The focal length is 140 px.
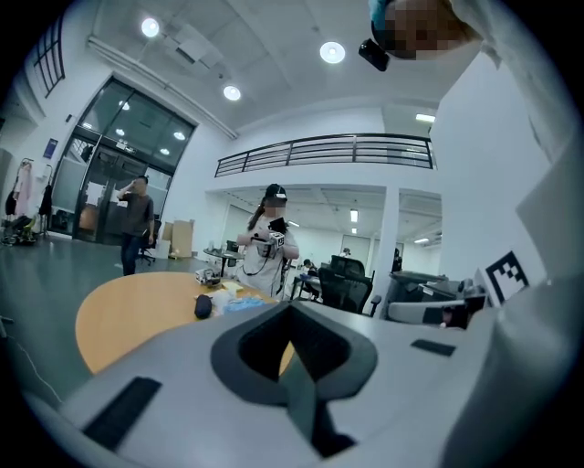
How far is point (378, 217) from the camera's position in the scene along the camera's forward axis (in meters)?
3.81

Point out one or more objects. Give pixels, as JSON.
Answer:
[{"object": "table", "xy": [127, 311]}]

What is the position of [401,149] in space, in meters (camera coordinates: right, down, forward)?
(2.144, -1.653, 2.005)

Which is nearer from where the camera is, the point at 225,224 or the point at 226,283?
the point at 226,283

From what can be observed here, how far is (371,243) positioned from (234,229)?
497.5cm

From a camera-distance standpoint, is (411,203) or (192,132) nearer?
(411,203)

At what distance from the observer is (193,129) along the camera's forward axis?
3.24 metres

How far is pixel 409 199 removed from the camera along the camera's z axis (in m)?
2.36

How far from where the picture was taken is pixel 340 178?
7.501 ft

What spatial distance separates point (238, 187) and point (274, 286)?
3.18 meters

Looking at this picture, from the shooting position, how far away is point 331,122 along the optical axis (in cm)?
273.6

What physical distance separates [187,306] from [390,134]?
376.4cm

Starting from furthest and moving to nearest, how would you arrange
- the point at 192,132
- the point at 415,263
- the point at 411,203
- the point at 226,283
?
the point at 415,263 > the point at 192,132 > the point at 411,203 > the point at 226,283

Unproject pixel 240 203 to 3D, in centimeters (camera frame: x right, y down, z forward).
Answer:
(-196.8, -118.6, 504.0)

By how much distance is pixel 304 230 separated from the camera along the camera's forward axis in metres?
5.41

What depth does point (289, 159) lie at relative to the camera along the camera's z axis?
3.02 metres

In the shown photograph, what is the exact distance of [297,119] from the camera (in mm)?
3176

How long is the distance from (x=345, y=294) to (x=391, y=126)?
12.535 feet
